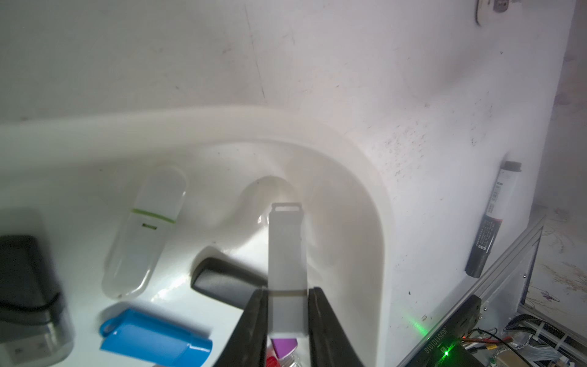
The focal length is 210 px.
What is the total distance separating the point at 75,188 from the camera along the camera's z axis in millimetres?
78

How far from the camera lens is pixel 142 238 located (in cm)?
9.2

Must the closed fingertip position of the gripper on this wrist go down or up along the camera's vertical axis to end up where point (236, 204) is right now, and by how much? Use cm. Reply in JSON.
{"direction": "up", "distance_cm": 3.9}

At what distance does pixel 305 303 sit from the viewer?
0.085 meters

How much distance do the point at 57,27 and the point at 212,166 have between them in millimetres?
64

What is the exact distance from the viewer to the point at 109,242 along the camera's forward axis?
0.088 metres

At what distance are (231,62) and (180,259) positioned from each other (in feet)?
0.304

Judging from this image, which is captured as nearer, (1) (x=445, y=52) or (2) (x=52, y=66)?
(2) (x=52, y=66)

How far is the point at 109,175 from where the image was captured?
0.268 feet

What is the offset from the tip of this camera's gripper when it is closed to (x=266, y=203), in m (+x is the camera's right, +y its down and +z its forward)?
(-0.014, -0.039, 0.022)

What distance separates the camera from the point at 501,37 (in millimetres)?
172

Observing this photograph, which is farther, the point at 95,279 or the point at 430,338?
the point at 430,338

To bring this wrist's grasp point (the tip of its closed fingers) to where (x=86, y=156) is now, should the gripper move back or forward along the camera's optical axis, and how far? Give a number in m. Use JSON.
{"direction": "back", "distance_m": 0.018}

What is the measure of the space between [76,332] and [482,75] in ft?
1.021

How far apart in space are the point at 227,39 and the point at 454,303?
1.347 ft

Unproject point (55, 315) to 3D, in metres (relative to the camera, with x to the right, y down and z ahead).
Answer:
(-0.095, 0.051, 0.082)

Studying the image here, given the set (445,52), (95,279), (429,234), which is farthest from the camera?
(429,234)

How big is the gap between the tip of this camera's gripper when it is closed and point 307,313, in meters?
0.013

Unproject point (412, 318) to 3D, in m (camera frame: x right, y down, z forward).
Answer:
(0.147, 0.157, 0.250)

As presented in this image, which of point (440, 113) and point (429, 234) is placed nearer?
point (440, 113)

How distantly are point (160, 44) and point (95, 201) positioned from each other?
6.3 centimetres

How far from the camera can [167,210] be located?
0.312ft

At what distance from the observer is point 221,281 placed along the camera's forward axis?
0.108 metres

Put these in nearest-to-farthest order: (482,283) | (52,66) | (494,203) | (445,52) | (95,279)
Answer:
(52,66)
(95,279)
(445,52)
(494,203)
(482,283)

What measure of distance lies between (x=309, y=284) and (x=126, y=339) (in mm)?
104

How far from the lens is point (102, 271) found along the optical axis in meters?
0.091

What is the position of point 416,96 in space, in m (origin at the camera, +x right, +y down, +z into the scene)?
(0.090, -0.057, 0.147)
